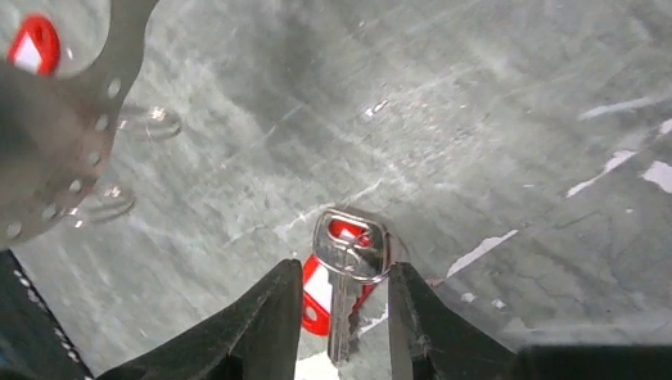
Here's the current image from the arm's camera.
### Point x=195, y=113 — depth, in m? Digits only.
0.193

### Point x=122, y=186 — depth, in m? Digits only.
0.225

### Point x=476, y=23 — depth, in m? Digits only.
0.136

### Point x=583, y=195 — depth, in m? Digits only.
0.132

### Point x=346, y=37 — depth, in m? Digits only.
0.156

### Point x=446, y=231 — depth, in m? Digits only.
0.154

